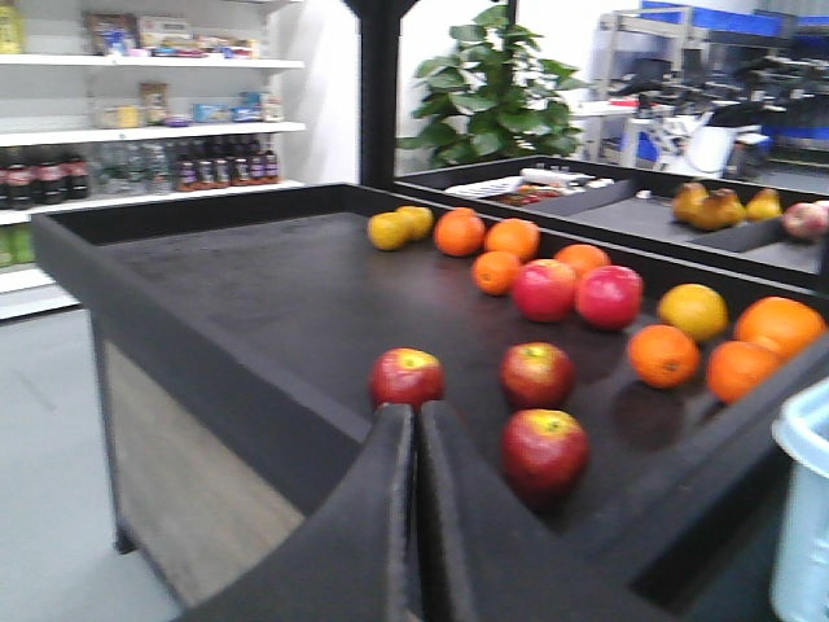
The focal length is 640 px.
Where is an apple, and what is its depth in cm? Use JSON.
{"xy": [545, 446], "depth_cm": 50.3}
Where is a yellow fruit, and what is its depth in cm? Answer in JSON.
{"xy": [692, 307], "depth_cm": 84.0}
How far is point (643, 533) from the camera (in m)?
0.413
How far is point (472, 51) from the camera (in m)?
2.958
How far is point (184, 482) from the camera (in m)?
1.009
